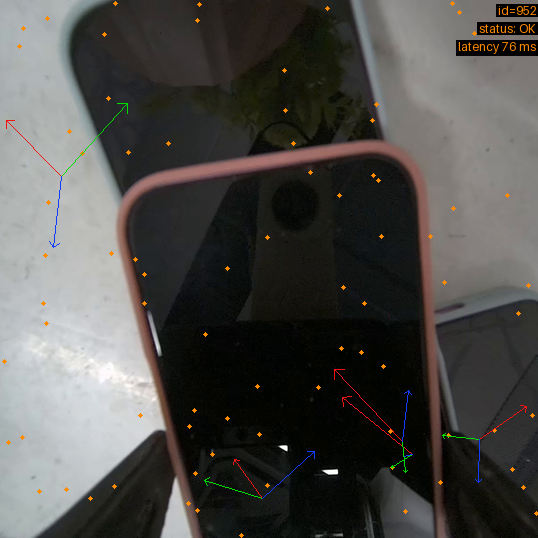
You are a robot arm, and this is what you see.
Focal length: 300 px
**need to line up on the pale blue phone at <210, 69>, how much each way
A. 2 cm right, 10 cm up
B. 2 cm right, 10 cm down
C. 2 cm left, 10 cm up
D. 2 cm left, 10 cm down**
C

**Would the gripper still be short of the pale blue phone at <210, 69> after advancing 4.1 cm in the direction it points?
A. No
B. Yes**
A

